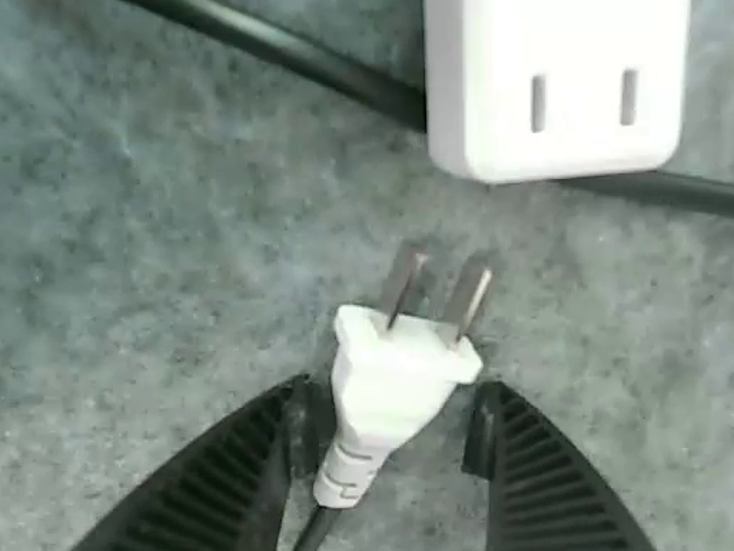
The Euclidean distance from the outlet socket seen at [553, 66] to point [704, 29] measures 3.7 centimeters.
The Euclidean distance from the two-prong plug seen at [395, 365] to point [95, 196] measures 5.5 centimeters.
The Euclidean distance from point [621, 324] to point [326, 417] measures 5.5 centimeters.
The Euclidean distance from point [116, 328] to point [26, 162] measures 3.0 centimeters.
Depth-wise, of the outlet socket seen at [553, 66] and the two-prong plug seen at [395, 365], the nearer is the outlet socket.
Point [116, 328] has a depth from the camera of 11.3 centimeters.
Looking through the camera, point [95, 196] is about 10.5 centimeters away.
